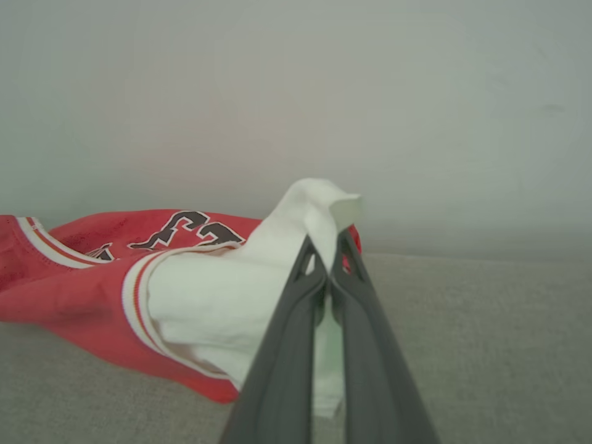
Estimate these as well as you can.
farther from viewpoint the spot at pixel column 274, row 138 vs the pale wall located at column 487, row 123: The spot at pixel column 274, row 138.
farther from viewpoint the spot at pixel column 178, row 205 vs the spot at pixel column 502, row 98: The spot at pixel column 178, row 205.
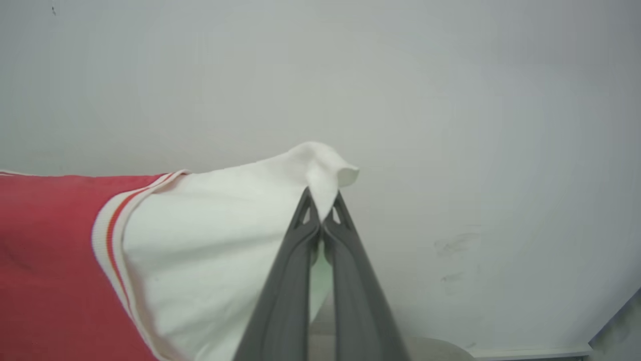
farther from viewpoint the spot at pixel column 488, row 310 vs the plain pale wall located at column 450, row 100: The spot at pixel column 488, row 310.
farther from viewpoint the spot at pixel column 367, row 177 vs the spot at pixel column 239, row 31: The spot at pixel column 367, row 177.
